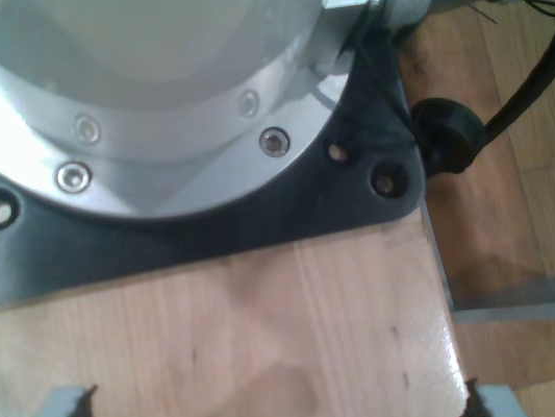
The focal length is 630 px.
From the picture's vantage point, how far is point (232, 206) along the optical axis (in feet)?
0.61

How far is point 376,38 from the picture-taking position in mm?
194

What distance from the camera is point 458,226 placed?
1.10 metres

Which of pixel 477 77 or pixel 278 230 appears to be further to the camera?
pixel 477 77

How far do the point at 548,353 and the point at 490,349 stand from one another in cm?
10.0

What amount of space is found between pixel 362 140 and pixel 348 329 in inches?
2.30

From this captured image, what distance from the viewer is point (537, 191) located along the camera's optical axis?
113.6 centimetres

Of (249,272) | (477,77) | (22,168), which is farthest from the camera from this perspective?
(477,77)

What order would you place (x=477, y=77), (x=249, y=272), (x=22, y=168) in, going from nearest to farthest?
(x=22, y=168)
(x=249, y=272)
(x=477, y=77)

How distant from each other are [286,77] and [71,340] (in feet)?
0.31

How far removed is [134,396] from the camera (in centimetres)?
17.9

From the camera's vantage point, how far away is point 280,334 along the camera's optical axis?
7.38 inches

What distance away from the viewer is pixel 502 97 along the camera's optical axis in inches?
46.82

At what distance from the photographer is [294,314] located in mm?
189

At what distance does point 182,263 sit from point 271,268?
26mm

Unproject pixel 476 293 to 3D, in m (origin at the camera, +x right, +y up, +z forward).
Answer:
(0.343, -0.146, 1.085)

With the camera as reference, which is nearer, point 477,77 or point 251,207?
point 251,207

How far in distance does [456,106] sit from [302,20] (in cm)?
7.7

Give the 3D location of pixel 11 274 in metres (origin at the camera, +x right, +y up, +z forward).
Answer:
(-0.072, -0.018, 0.175)

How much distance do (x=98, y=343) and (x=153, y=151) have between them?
5.6cm

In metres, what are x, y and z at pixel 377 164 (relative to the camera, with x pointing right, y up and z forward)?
(0.031, 0.014, 0.197)

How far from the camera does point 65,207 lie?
17.5cm

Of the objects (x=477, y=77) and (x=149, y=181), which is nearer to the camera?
(x=149, y=181)
